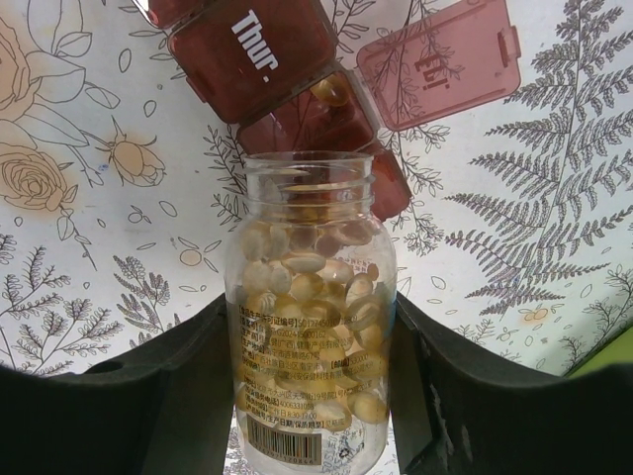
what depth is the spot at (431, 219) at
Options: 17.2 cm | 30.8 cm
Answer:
17.2 cm
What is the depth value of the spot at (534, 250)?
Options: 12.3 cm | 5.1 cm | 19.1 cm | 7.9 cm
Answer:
19.1 cm
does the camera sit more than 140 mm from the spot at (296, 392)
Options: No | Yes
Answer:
No
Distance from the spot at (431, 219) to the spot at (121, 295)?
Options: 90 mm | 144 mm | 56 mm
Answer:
144 mm
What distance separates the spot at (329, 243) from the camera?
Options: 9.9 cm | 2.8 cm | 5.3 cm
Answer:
9.9 cm
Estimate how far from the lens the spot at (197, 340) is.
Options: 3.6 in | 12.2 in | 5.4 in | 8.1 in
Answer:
3.6 in
